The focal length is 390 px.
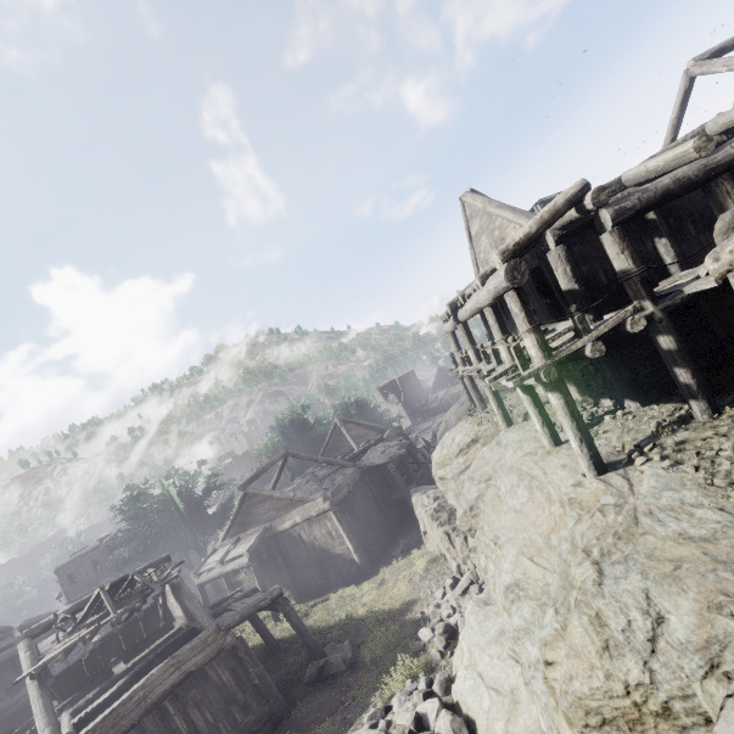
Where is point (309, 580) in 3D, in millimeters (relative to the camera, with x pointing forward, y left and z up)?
(22548, 3338, -12437)

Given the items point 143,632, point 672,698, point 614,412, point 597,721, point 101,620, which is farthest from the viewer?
point 143,632

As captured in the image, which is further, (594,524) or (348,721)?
(348,721)

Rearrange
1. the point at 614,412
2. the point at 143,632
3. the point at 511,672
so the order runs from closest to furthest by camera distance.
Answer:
the point at 511,672 → the point at 614,412 → the point at 143,632

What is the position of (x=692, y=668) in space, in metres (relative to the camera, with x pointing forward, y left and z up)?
(4.26, -3.55, -3.31)

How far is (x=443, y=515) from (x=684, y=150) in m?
14.4

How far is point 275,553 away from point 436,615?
12296 millimetres

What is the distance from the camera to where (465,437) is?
58.5 feet

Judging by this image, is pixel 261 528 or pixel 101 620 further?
pixel 261 528

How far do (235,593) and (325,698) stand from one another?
687 centimetres

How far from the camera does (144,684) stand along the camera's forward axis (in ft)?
38.2

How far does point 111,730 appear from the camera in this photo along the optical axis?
1082cm

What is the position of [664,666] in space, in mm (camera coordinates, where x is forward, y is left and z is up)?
(4442, -3388, -3423)

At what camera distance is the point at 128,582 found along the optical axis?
1484cm

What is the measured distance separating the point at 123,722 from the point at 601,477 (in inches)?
572

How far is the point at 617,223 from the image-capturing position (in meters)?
8.30

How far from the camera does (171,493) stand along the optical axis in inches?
1244

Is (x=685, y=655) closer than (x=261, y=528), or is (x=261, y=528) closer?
(x=685, y=655)

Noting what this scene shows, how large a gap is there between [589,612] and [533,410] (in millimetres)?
6132

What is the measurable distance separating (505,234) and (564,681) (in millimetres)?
12119

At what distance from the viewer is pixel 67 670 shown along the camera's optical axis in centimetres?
1579

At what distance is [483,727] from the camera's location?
27.3 ft

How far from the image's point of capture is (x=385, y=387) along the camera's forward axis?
71809mm
